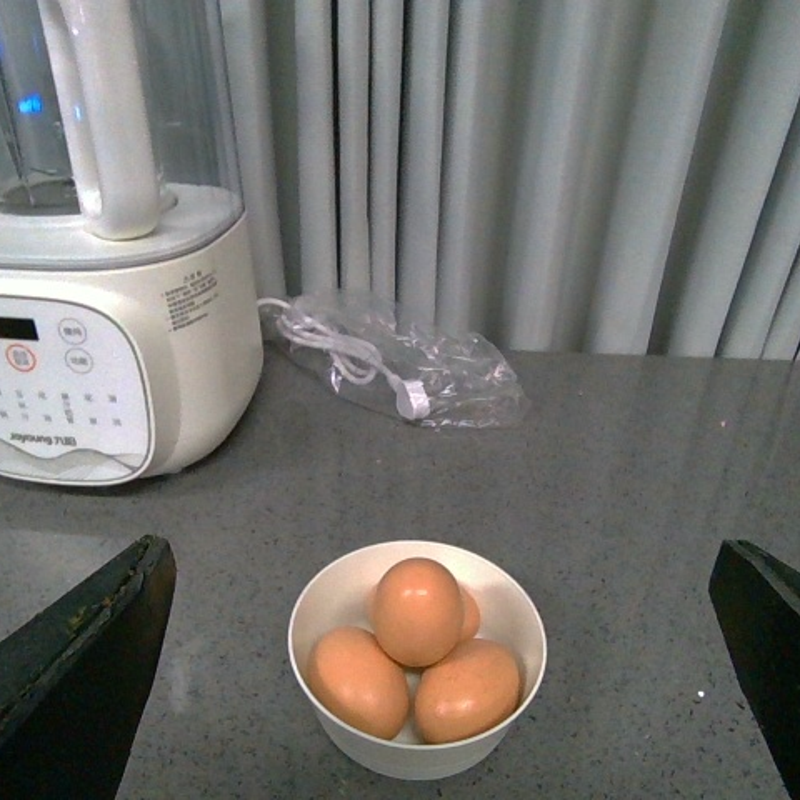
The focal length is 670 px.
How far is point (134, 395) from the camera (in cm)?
40.2
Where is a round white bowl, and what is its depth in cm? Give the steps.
Location: (330, 604)
Endpoints: (328, 565), (501, 739)
Size in the image = √((501 - 328)² + (739 - 565)²) = 245 px
Real size ≈ 11.7 cm
Depth = focal length × real size / size in the image = 670 × 11.7 / 245 = 32.0 cm
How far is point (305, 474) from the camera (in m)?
0.488
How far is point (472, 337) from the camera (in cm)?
57.1
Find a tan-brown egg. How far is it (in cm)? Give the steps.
Location: (415, 609)
Endpoints: (394, 565), (440, 657)
Size in the image = √((440 - 394)² + (657 - 565)²) = 103 px
Real size ≈ 4.4 cm
Depth = focal length × real size / size in the image = 670 × 4.4 / 103 = 28.6 cm
